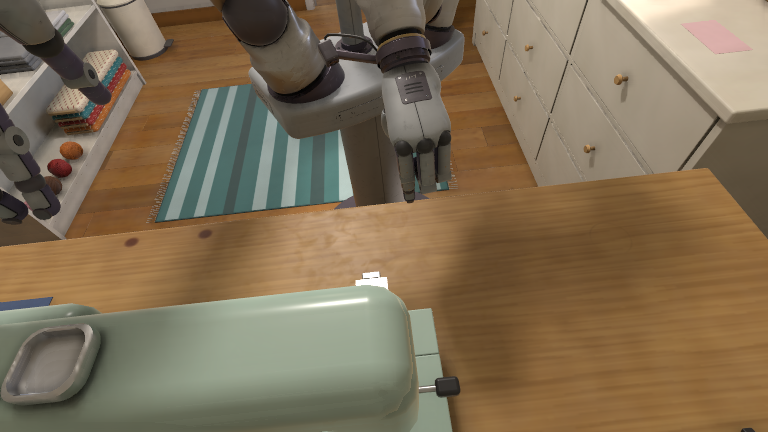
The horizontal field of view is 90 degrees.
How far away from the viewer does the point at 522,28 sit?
159.8cm

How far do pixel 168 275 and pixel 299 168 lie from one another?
127.5 cm

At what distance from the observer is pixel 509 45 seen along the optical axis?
177.5 cm

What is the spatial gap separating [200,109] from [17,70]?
753 mm

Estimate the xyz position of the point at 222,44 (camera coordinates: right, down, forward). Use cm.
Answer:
(-110.0, -116.8, 264.2)

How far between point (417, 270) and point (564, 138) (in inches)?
40.07

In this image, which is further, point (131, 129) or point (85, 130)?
point (131, 129)

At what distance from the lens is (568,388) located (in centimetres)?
46.4

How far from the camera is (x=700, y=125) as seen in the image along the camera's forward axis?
2.529 ft

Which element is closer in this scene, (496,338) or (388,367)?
(388,367)

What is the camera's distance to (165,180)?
1867 millimetres

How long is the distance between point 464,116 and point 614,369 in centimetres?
167.3

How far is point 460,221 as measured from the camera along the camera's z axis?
626 millimetres

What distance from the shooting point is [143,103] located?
7.481 ft

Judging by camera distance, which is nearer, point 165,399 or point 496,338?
point 165,399

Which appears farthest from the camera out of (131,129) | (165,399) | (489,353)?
(131,129)

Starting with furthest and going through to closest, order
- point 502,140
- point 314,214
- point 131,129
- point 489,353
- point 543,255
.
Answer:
point 131,129 > point 502,140 > point 314,214 > point 543,255 > point 489,353

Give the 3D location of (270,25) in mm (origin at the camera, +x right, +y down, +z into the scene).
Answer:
(-197, -330, 673)

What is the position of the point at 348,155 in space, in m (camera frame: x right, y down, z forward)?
(-0.099, -0.169, 1.086)

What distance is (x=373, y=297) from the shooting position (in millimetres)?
253

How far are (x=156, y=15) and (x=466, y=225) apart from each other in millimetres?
3170

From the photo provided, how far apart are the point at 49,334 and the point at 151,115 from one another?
2.340 metres

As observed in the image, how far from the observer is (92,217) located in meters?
1.755
